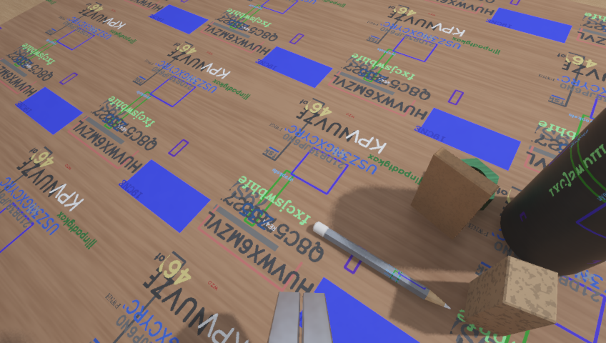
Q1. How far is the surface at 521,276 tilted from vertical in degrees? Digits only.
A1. 90

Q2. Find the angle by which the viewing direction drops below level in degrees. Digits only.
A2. 57

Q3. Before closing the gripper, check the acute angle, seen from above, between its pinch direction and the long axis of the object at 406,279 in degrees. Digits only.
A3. 33

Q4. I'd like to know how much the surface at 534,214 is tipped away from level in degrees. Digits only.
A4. 90

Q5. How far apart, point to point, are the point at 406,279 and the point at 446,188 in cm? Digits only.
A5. 5.9

